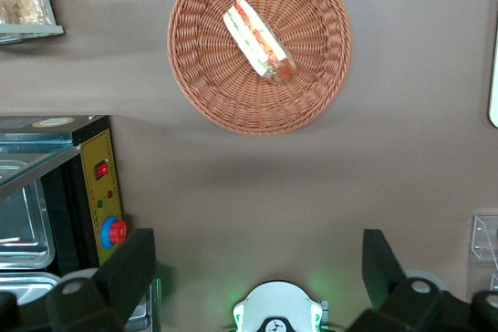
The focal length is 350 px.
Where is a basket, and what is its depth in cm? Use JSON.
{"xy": [199, 94], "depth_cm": 59.5}
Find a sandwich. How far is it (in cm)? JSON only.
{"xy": [260, 41], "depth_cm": 51.2}
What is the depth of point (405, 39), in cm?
61.0
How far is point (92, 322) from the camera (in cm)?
8.4
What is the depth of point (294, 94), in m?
0.622
